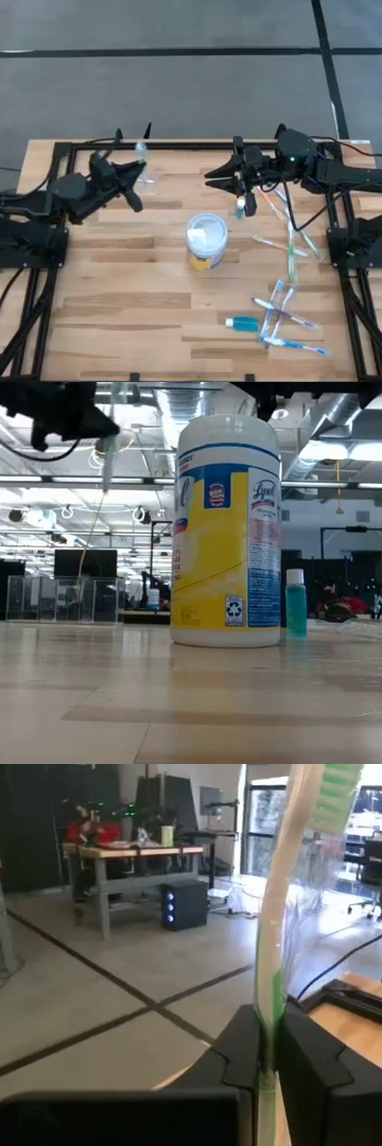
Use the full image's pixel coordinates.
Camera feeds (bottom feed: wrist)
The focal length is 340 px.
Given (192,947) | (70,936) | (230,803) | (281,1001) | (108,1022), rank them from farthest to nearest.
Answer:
(230,803) → (70,936) → (192,947) → (108,1022) → (281,1001)

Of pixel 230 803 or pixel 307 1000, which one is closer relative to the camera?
pixel 307 1000

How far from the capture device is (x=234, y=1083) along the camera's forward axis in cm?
5.8

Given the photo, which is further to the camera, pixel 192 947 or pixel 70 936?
pixel 70 936

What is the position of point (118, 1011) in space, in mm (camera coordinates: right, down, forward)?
(-464, 370, 2315)

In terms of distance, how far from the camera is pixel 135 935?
3673 mm

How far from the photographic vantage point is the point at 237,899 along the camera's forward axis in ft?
15.49

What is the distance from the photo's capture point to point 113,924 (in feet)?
13.16

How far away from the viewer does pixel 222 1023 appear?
84.04 inches

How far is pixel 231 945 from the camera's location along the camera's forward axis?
3.35 m

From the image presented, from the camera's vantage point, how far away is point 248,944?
336.9cm

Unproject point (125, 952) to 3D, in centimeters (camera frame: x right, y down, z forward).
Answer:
(-58.2, -2.4, 324.5)

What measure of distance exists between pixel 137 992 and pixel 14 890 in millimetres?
2871

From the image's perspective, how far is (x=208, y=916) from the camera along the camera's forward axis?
428.0 cm

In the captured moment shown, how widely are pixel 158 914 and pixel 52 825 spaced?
1.73 m

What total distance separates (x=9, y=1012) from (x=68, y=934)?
4.852ft

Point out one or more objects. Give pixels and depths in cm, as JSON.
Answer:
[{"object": "wrapped toothbrush", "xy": [283, 902], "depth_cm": 7.4}]

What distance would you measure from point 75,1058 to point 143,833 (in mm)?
2540
